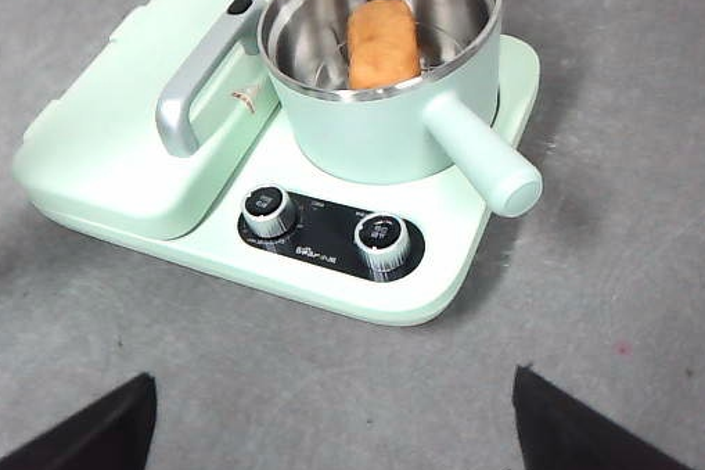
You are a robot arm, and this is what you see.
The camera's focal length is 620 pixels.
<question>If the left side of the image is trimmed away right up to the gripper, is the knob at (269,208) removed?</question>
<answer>yes</answer>
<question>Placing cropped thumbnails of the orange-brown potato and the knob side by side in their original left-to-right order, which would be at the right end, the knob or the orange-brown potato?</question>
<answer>the orange-brown potato</answer>
